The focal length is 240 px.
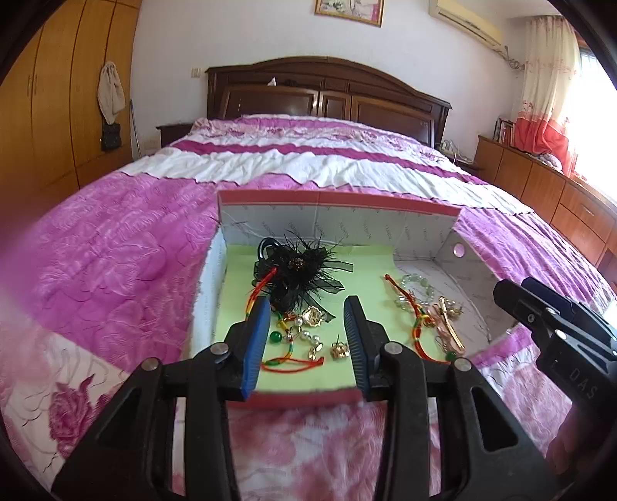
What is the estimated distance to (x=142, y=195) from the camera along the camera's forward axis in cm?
36.6

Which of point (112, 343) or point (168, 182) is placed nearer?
point (112, 343)

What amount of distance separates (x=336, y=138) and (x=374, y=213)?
3.218ft

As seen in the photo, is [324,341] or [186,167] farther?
[186,167]

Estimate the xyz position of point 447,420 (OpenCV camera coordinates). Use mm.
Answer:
(44, 53, 47)

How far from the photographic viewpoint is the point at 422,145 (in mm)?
1356

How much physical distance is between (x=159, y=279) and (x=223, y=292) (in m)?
0.072

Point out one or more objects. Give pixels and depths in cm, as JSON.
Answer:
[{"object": "gold brooch", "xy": [312, 317], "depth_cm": 19.7}, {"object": "black feather hairpiece", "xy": [297, 270], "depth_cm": 19.8}, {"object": "gold hair clip", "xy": [449, 328], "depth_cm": 18.8}, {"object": "shallow cardboard box", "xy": [336, 204], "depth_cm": 22.5}]

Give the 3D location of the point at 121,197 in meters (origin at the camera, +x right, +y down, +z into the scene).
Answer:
(-0.348, -0.093, 0.346)

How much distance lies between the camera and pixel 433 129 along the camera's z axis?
5.292 ft

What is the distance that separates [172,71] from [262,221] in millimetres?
2170

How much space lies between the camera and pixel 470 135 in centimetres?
168.7

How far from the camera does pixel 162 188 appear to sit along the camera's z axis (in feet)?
1.324

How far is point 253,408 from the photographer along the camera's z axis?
12.3 centimetres

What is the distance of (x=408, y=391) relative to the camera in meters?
0.054

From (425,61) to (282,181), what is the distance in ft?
6.610

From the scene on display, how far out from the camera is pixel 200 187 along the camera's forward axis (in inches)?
16.60

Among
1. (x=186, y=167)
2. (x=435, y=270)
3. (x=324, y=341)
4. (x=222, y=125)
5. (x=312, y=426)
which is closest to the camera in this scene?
(x=312, y=426)
